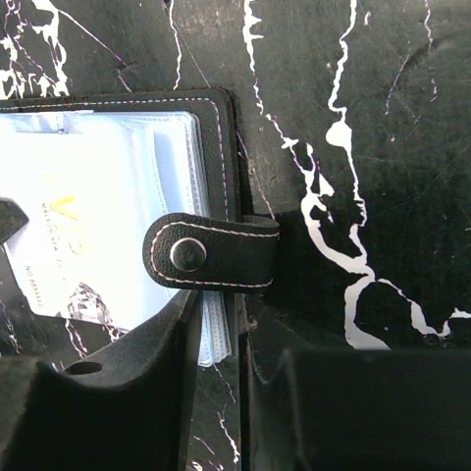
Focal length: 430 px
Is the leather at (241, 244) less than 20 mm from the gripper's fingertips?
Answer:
no
